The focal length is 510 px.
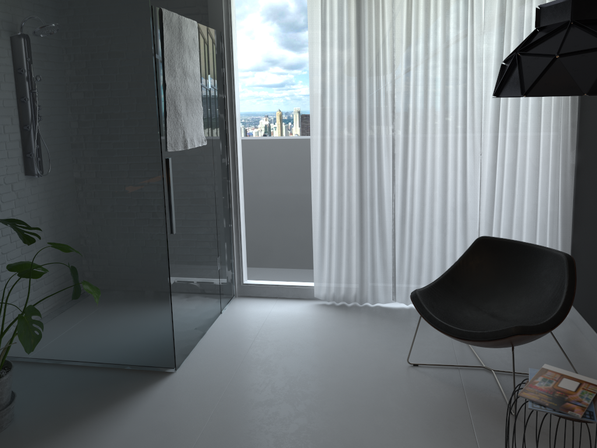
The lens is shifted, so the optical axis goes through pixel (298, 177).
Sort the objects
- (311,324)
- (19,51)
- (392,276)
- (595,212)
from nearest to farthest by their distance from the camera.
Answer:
1. (19,51)
2. (595,212)
3. (311,324)
4. (392,276)

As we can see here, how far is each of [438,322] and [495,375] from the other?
0.51 m

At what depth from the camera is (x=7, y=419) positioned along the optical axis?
2.56 m

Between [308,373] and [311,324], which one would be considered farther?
[311,324]

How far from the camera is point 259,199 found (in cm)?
413

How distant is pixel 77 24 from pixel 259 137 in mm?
1604

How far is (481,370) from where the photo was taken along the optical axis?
2.98 m

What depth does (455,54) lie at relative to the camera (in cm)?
358

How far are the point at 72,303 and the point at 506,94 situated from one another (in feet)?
8.84

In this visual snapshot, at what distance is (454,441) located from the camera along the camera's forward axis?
2.38 meters

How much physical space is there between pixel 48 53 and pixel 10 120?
1.54 ft

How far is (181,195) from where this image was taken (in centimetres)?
313

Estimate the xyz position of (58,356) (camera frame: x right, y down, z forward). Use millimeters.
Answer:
(-1489, 1108, 3195)

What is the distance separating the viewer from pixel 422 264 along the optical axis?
3.84m

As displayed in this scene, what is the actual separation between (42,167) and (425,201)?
2.55m

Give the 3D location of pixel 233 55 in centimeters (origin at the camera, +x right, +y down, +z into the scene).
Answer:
(-50, -94, 394)

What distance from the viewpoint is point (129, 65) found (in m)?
2.82

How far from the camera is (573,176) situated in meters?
3.56

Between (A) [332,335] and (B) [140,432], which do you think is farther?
(A) [332,335]

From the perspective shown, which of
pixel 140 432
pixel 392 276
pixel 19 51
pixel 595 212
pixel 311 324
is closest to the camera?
pixel 140 432

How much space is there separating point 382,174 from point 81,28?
220 centimetres

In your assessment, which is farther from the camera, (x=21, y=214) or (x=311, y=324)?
(x=311, y=324)

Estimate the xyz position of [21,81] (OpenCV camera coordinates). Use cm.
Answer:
(-159, -55, 295)
